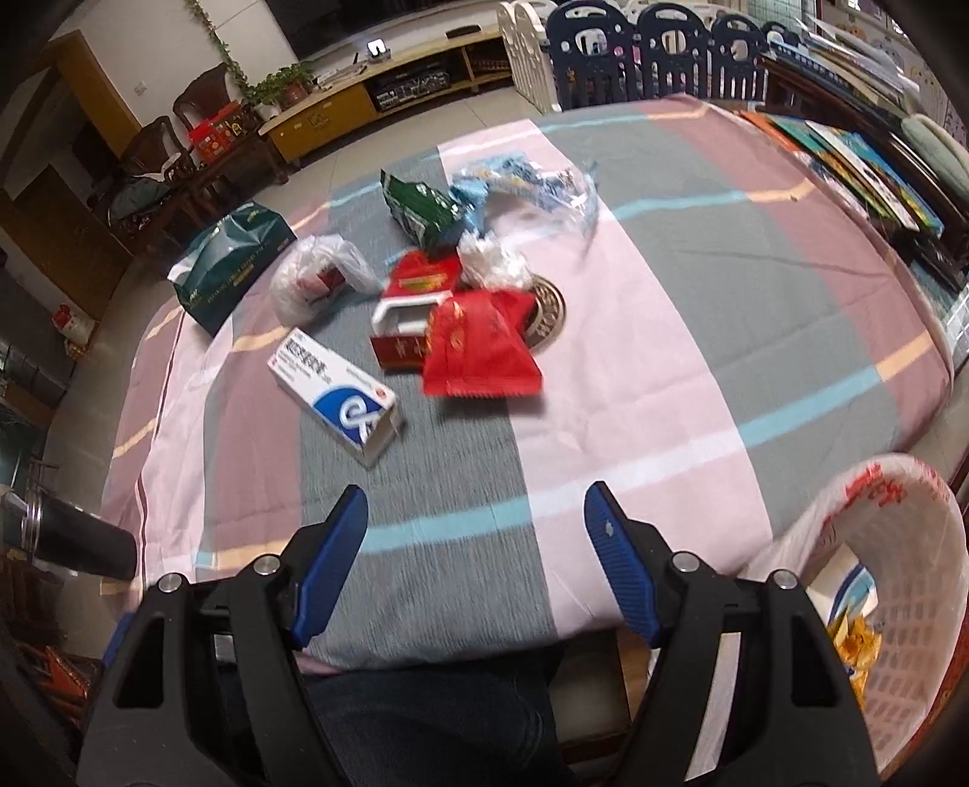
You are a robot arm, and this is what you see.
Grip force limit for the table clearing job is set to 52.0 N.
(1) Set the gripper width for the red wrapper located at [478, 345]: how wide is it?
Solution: 57mm
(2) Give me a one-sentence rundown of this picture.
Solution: An open two-finger gripper faces a table with a striped cloth, holding packets, wrappers, bags and a small box, with a lined waste basket at the lower right.
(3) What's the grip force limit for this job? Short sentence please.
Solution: The grip force limit is 52.0 N.
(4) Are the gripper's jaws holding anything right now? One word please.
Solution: No
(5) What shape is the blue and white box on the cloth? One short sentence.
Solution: It's a long rectangular box.
